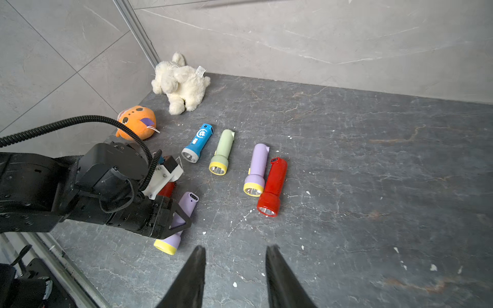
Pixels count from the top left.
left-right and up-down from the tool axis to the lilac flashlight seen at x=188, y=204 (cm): left: 11.7, then down: 18.9
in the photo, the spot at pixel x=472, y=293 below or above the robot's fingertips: below
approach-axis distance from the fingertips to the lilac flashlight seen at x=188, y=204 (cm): 24.7
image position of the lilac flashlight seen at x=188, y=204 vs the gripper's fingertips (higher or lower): higher
